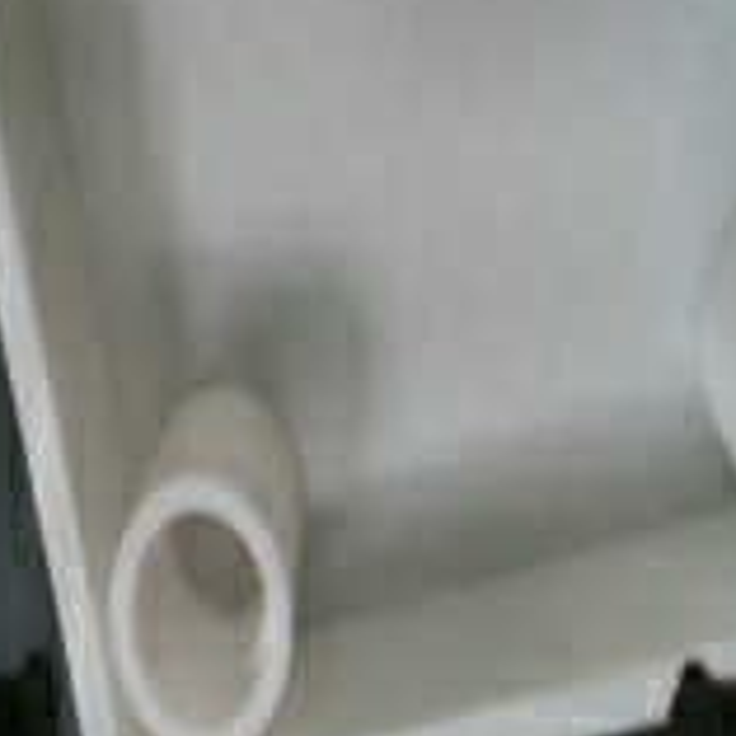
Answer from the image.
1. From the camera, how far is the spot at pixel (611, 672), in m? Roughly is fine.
About 0.14 metres.
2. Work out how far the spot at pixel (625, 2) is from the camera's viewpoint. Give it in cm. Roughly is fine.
About 14 centimetres.
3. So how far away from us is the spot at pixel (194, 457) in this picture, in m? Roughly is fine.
About 0.14 metres.
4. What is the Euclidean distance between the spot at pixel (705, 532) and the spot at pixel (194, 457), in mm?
About 106 millimetres.
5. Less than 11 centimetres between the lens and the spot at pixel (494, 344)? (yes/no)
No.
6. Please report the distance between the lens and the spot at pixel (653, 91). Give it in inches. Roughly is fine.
About 6 inches.
